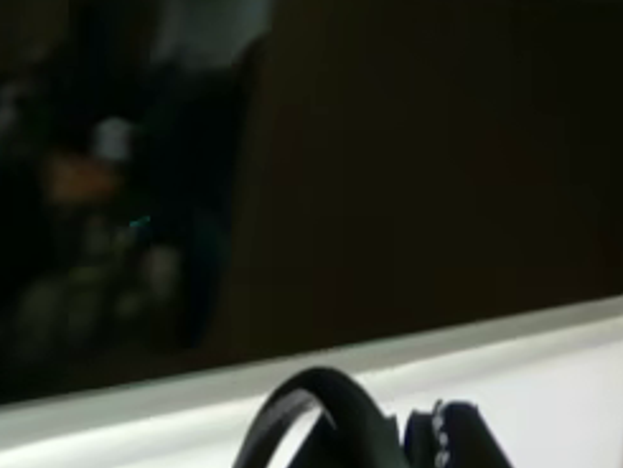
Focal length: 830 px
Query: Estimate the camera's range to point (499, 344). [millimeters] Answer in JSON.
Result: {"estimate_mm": 807}
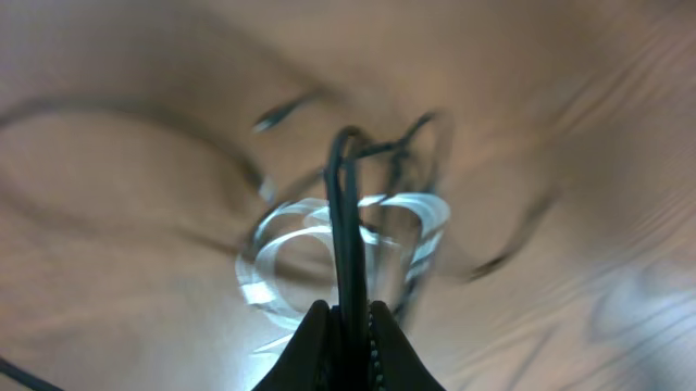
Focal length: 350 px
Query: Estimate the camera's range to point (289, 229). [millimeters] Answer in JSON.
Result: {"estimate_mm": 293}
